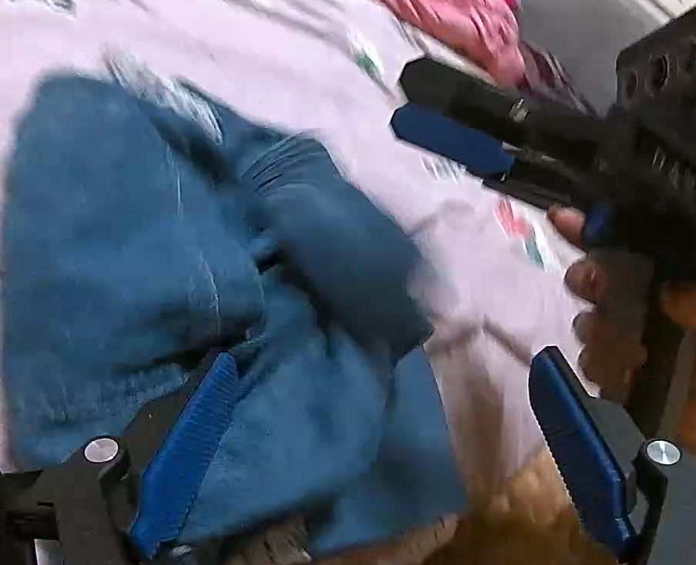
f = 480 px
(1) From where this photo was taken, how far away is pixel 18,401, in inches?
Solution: It's 4.4 in away.
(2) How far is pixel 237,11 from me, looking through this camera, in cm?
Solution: Its depth is about 38.2 cm.
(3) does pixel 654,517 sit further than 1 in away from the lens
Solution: Yes.
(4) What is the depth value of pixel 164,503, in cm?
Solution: 7.1 cm from the camera.
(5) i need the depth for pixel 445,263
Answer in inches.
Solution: That's 13.7 in.
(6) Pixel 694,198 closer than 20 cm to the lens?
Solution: Yes.
